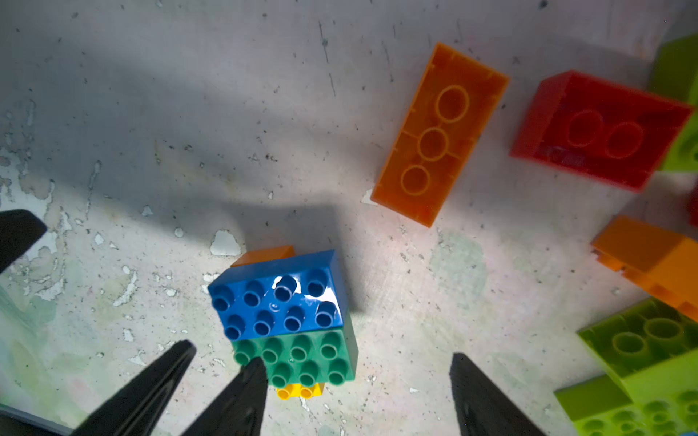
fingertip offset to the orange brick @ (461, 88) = 4.4 centimeters right, then 9.0 centimeters up, then 5.2 centimeters forward
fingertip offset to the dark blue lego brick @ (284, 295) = 3.3 centimeters left, then 0.8 centimeters up, then 2.7 centimeters forward
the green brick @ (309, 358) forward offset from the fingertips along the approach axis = 2.3 centimeters
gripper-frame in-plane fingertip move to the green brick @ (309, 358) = 2.3 centimeters left, then 2.7 centimeters down
